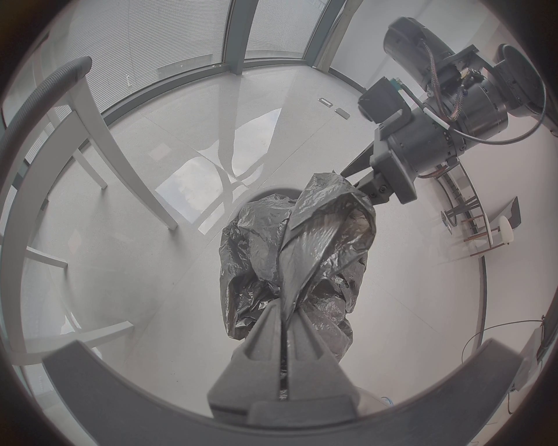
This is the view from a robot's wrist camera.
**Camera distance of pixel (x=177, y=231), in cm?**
40.6 centimeters

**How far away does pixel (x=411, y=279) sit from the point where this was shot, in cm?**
61.0 centimeters

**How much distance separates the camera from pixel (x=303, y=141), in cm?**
70.0 centimeters

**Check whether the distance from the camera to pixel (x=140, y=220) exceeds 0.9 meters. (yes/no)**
No

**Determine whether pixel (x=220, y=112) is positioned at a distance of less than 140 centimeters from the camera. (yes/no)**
Yes

